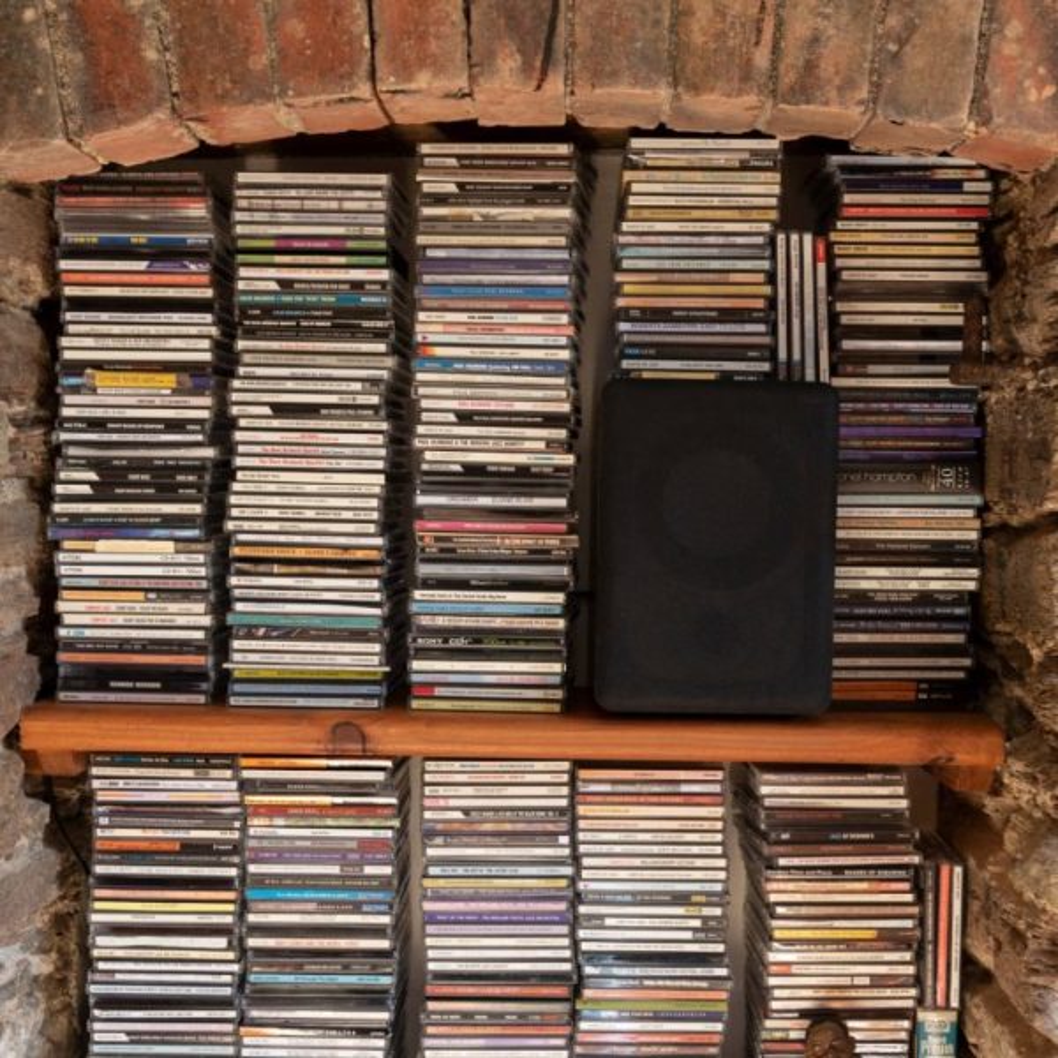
* **measured depth of the wooden shelf:** 1.24 m
* **more distant of the spot at pixel (896,11) / the spot at pixel (46,484):** The spot at pixel (46,484)
* **depth reading for the speaker grille:** 1.20 m
* **the spot at pixel (745,321) depth (from camera):** 1.26 m
* **estimated depth of the spot at pixel (1037,723):** 1.25 m
* **3D distance between the spot at pixel (46,484) and the speaker grille seen at (716,549):** 0.56 m
